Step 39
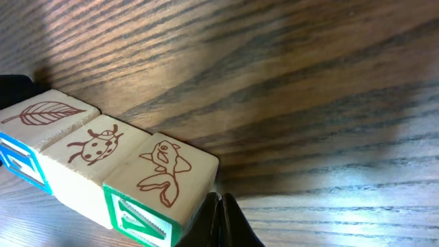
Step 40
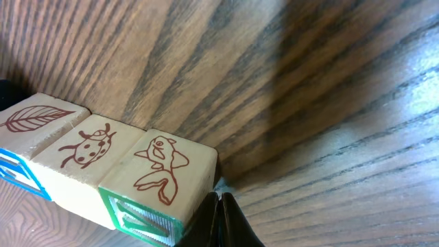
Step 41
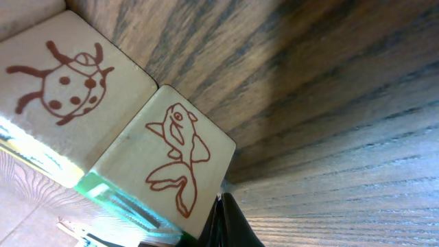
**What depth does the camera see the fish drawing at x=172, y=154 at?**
approximately 5.9 centimeters

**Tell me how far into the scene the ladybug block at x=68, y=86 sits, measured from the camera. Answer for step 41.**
approximately 5.1 centimeters

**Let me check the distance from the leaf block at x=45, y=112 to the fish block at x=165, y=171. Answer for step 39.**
approximately 6.1 centimeters

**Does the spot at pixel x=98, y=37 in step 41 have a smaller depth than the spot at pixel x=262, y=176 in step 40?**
yes

